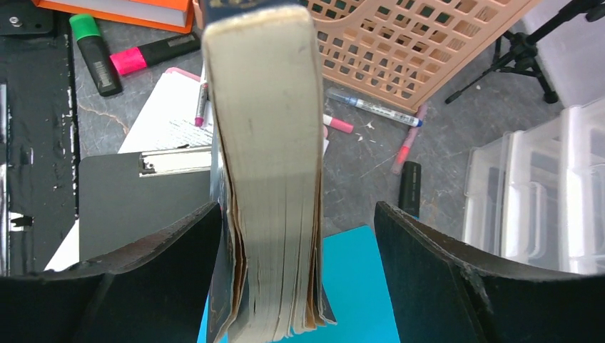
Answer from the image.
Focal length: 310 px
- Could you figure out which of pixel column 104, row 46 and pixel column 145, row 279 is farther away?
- Pixel column 104, row 46
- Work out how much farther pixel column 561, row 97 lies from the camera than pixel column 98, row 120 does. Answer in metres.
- About 0.154 metres
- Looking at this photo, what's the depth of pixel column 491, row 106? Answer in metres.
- About 0.472 metres
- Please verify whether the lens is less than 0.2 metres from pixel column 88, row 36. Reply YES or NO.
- NO
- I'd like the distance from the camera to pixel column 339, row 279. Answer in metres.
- About 0.333 metres
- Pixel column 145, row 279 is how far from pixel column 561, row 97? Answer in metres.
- About 0.655 metres
